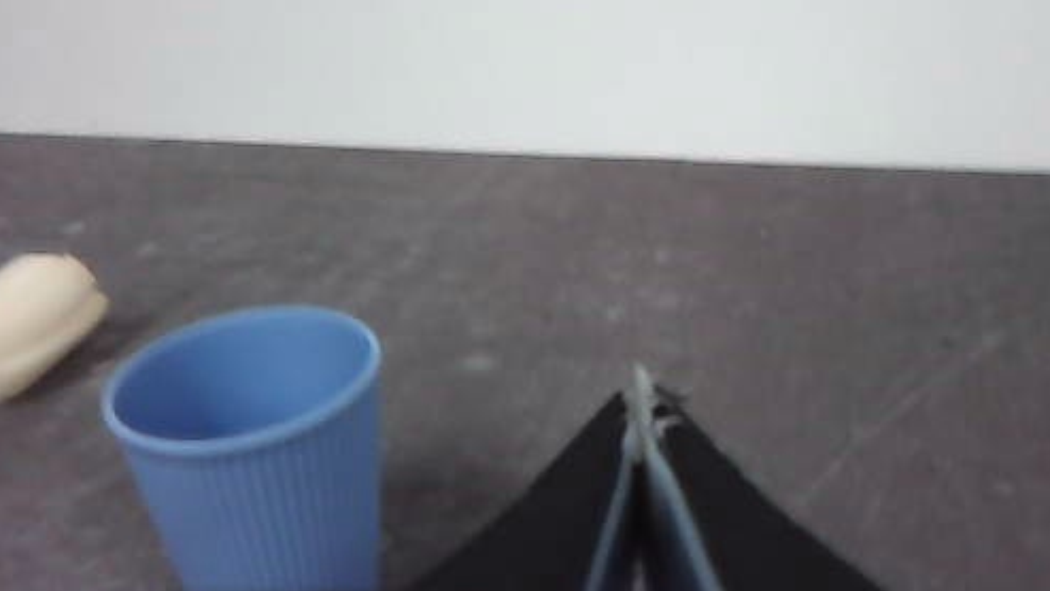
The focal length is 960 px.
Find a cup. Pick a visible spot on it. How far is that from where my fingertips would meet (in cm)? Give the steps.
Where the fingertips would meet: at (640, 415), depth ≈ 13.4 cm
Cup: at (256, 451), depth ≈ 27.5 cm
Forward = object depth - fingertip depth = 27.5 - 13.4 = 14.1 cm
Right of the fingertips ≈ -11.0 cm
Down from the fingertips ≈ 3.7 cm
Straight-line distance = √(forward² + right² + down²) = √(14.1² + (-11.0)² + 3.7²) = 18.3 cm
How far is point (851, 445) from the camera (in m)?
0.44
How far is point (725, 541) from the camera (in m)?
0.09
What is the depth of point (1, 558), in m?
0.38
